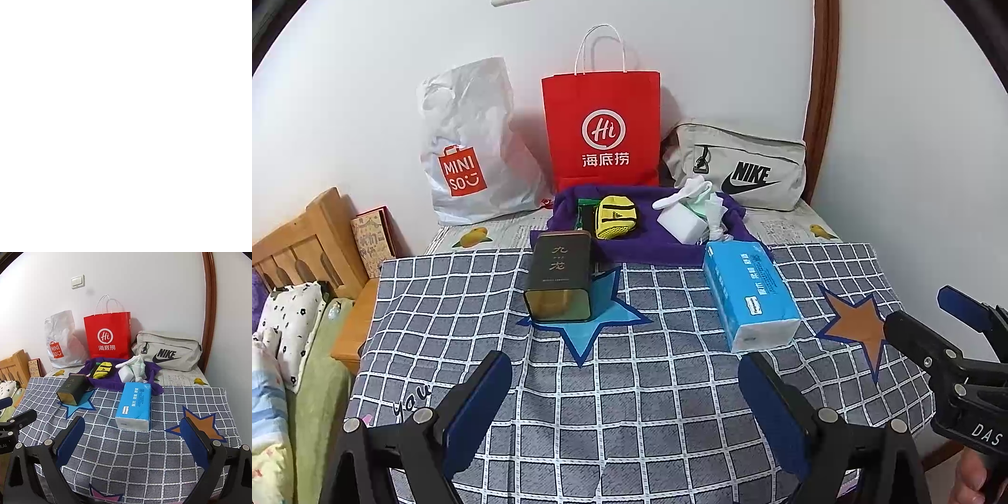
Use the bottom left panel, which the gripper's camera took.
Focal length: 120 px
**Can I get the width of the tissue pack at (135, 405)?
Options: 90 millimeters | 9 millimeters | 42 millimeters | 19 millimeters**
90 millimeters

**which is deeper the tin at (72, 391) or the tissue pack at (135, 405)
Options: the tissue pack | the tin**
the tin

